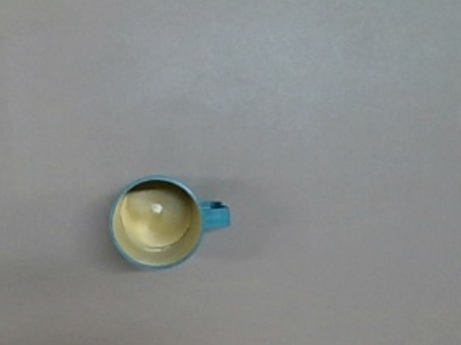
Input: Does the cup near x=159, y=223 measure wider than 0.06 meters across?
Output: yep
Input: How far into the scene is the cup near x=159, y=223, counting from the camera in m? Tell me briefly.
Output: Close to 0.622 meters.
